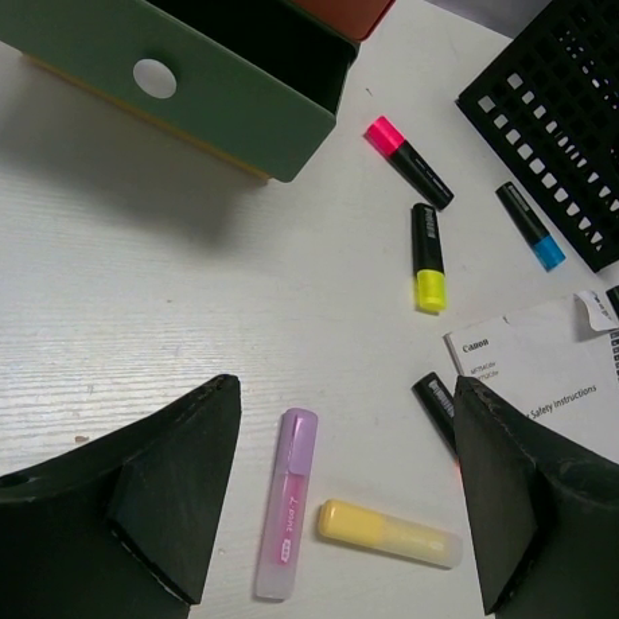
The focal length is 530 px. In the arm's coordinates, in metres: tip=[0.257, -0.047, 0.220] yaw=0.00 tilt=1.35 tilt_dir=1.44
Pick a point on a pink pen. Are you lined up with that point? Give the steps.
Pink pen: at (285, 512)
Going straight down, the gripper lands at: (173, 482)
Gap right in the image ≈ 0.068 m
Gap up in the image ≈ -0.015 m
Image right, in the arm's axes = (cos(yaw), sin(yaw)) = (cos(0.00), sin(0.00)) = (1.000, 0.000)
Image up, in the arm's axes = (-sin(yaw), cos(yaw)) = (0.000, 1.000)
Move = gap right × image right + gap up × image up = 0.068 × (1.000, 0.000) + (-0.015) × (0.000, 1.000) = (0.068, -0.015) m
New position = tip + move = (0.257, -0.047) + (0.068, -0.015) = (0.325, -0.062) m
Distance to move = √(0.068² + (-0.015)²) = 0.070 m
Lined up (within 0.02 m)? 0.070 ≥ 0.02, so no
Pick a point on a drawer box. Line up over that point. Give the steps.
Drawer box: at (268, 121)
Going straight down, the gripper lands at: (173, 482)
Gap right in the image ≈ -0.003 m
Gap up in the image ≈ 0.182 m
Image right, in the arm's axes = (cos(yaw), sin(yaw)) = (cos(0.00), sin(0.00)) = (1.000, 0.000)
Image up, in the arm's axes = (-sin(yaw), cos(yaw)) = (0.000, 1.000)
Move = gap right × image right + gap up × image up = -0.003 × (1.000, 0.000) + 0.182 × (0.000, 1.000) = (-0.003, 0.182) m
New position = tip + move = (0.257, -0.047) + (-0.003, 0.182) = (0.254, 0.135) m
Distance to move = √((-0.003)² + 0.182²) = 0.182 m
Lined up already (within 0.02 m)? 0.182 ≥ 0.02, so no
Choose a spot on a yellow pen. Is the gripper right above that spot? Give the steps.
Yellow pen: at (345, 524)
Going straight down, the gripper lands at: (173, 482)
Gap right in the image ≈ 0.109 m
Gap up in the image ≈ -0.020 m
Image right, in the arm's axes = (cos(yaw), sin(yaw)) = (cos(0.00), sin(0.00)) = (1.000, 0.000)
Image up, in the arm's axes = (-sin(yaw), cos(yaw)) = (0.000, 1.000)
Move = gap right × image right + gap up × image up = 0.109 × (1.000, 0.000) + (-0.020) × (0.000, 1.000) = (0.109, -0.020) m
New position = tip + move = (0.257, -0.047) + (0.109, -0.020) = (0.366, -0.067) m
Distance to move = √(0.109² + (-0.020)²) = 0.111 m
Lined up (within 0.02 m)? 0.111 ≥ 0.02, so no
